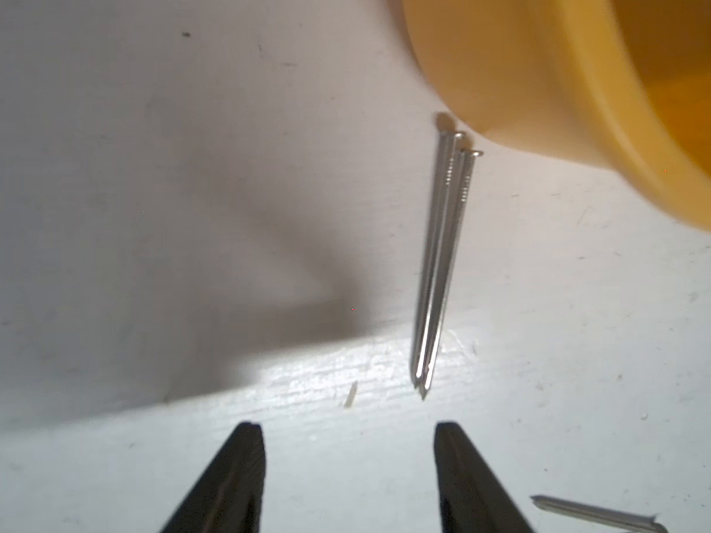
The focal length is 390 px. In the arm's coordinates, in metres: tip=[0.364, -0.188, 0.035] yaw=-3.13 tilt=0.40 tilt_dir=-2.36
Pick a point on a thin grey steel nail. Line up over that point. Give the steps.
Thin grey steel nail: at (450, 136)
Where the gripper would land: (332, 385)
Error right in the image ~ 0.035 m
Error up in the image ~ 0.068 m
Image right, in the arm's axes = (cos(yaw), sin(yaw)) = (cos(-3.13), sin(-3.13)) = (-1.000, -0.012)
Image up, in the arm's axes = (-sin(yaw), cos(yaw)) = (0.012, -1.000)
Move = error right * image right + error up * image up = 0.035 * (-1.000, -0.012) + 0.068 * (0.012, -1.000) = (-0.034, -0.068) m
Goal = tip + move = (0.364, -0.188) + (-0.034, -0.068) = (0.330, -0.256) m
Distance to move = sqrt((-0.034)**2 + (-0.068)**2) = 0.076 m
Lined up already (within 0.02 m)? 0.076 >= 0.02, so no
